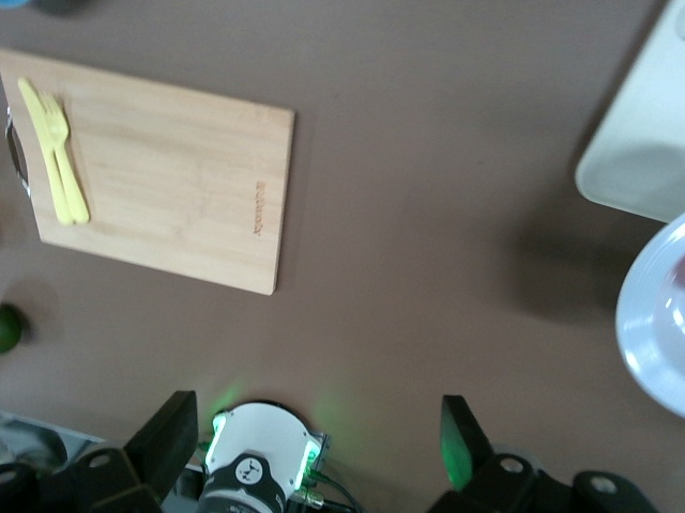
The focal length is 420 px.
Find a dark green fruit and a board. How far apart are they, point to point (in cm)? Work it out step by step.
Dark green fruit: pixel (10, 325), depth ≈ 64.3 cm
Board: pixel (171, 171), depth ≈ 48.3 cm
Gap across the image ≈ 38.2 cm
Depth gap = 64.3 - 48.3 = 16.0 cm
Distance = √(gap across the image² + depth gap²) = √(38.2² + 16.0²) = 41.4 cm
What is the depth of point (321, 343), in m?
0.60
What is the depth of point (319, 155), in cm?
46.3
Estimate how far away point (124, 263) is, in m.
0.58
